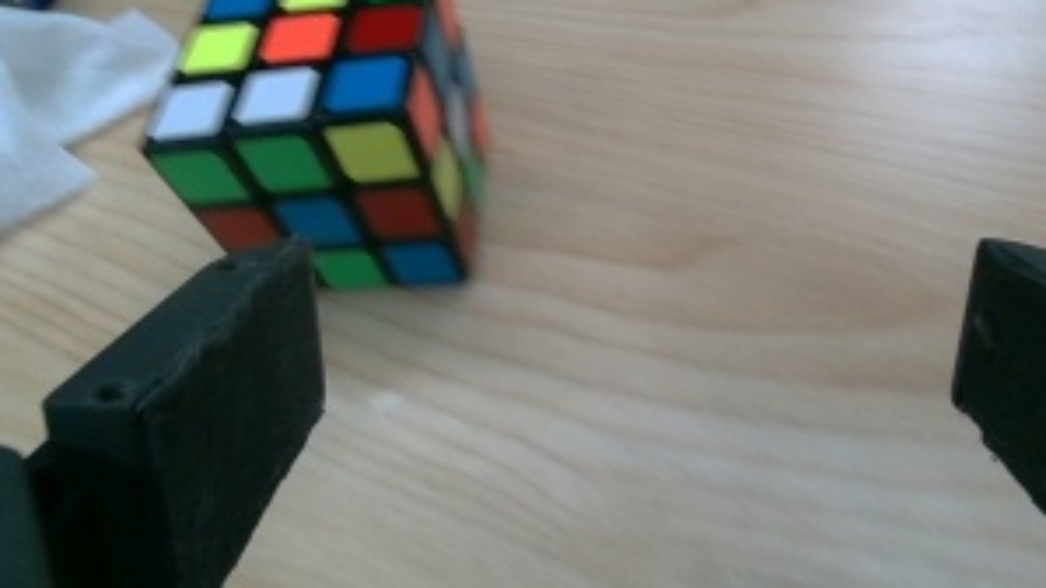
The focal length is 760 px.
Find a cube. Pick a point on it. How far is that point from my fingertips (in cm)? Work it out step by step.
Where the fingertips would meet: at (635, 271), depth ~ 11.2 cm
Cube: at (316, 134), depth ~ 14.9 cm
Forward = object depth - fingertip depth = 14.9 - 11.2 = 3.7 cm
Right of the fingertips ~ -6.0 cm
Down from the fingertips ~ -2.5 cm
Total distance = sqrt(forward**2 + right**2 + down**2) = sqrt(3.7**2 + (-6.0)**2 + (-2.5)**2) = 7.5 cm
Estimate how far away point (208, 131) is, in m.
0.150
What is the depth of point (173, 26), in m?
0.276
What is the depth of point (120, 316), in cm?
19.6
